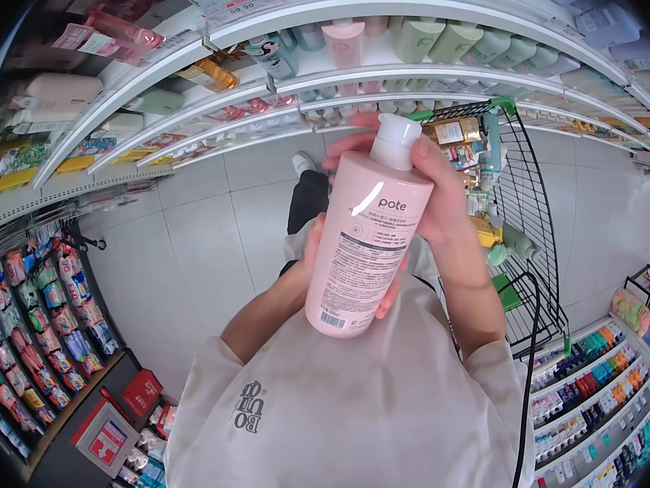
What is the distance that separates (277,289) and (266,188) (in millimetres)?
1204

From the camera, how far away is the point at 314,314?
25.2 cm

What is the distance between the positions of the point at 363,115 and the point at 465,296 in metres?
0.946

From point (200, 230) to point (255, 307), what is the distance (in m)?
1.422

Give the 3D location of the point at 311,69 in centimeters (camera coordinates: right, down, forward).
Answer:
(-3.4, -42.5, 49.7)

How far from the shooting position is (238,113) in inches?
32.66

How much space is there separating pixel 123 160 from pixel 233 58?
765 millimetres

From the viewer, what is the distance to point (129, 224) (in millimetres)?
1692

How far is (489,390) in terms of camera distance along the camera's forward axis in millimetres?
212

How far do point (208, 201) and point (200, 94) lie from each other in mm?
1038

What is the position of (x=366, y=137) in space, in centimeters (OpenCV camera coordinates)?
(3.5, -9.1, 19.7)

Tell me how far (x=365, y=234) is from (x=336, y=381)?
5.40 inches

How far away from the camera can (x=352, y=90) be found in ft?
2.418

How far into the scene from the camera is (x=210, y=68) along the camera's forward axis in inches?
16.43

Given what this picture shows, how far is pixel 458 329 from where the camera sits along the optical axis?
0.316 metres

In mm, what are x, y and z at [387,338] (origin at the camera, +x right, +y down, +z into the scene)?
(66, 100, 248)

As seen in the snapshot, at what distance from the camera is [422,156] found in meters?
0.160

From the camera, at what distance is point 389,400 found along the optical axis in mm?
182
